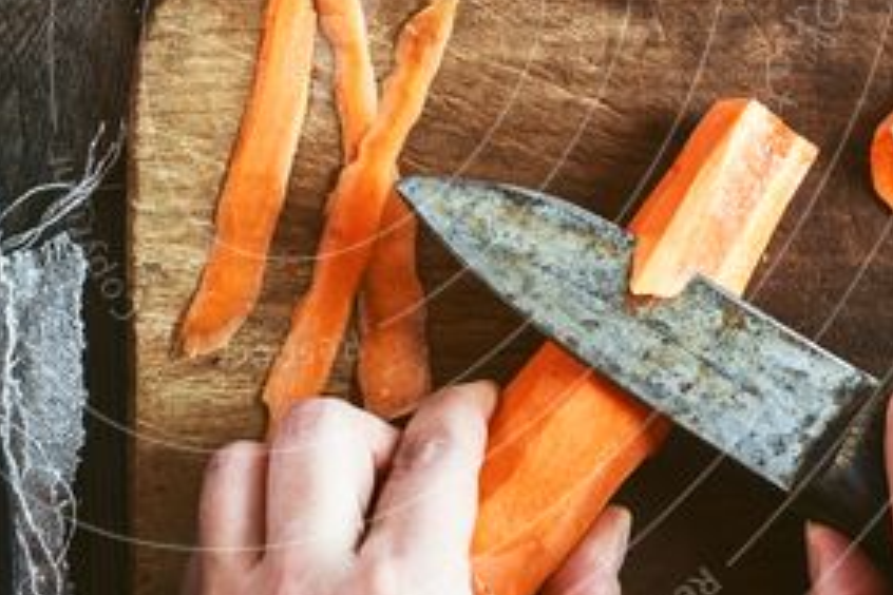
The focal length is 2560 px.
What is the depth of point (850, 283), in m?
0.573
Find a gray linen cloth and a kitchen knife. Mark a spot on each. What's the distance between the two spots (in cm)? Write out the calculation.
Gray linen cloth: pixel (14, 375), depth ≈ 57.9 cm
Kitchen knife: pixel (676, 343), depth ≈ 54.7 cm
Gap in the image plane ≈ 14.6 cm
Depth gap = 57.9 - 54.7 = 3.2 cm
Total distance = sqrt(gap in the image plane^2 + depth gap^2) = sqrt(14.6^2 + 3.2^2) = 14.9 cm
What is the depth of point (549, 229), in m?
0.551
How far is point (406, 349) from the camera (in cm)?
56.6
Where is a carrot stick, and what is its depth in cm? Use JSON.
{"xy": [581, 406], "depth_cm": 54.8}
